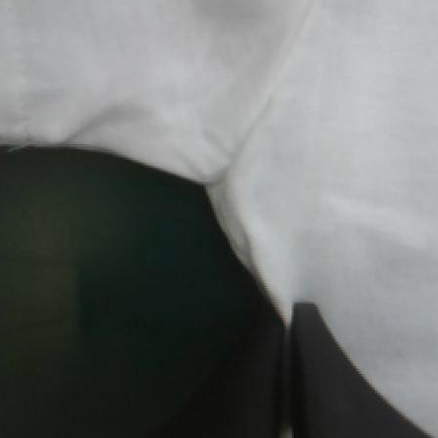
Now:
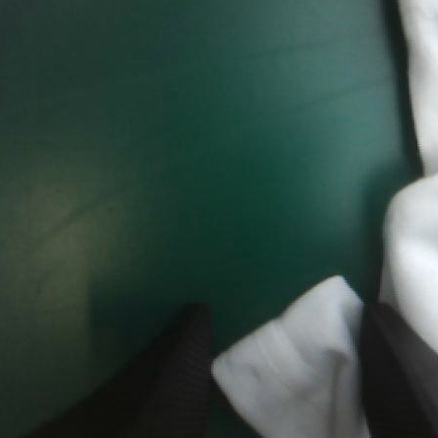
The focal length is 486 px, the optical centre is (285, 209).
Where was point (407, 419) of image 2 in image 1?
on the gripper
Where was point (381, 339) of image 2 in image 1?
on the gripper
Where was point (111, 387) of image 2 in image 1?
on the gripper
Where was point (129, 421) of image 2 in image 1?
on the gripper
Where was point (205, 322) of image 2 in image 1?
on the gripper
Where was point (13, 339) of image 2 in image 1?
out of view
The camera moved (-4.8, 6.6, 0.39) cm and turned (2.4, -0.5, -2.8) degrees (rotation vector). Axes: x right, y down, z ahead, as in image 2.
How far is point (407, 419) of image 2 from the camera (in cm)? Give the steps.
Same point in image 1: it moves with the camera, so can't triangulate
Depth by eye: about 8.2 cm
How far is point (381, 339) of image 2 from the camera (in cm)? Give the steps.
Same point in image 1: it moves with the camera, so can't triangulate
Depth by eye: about 9.9 cm
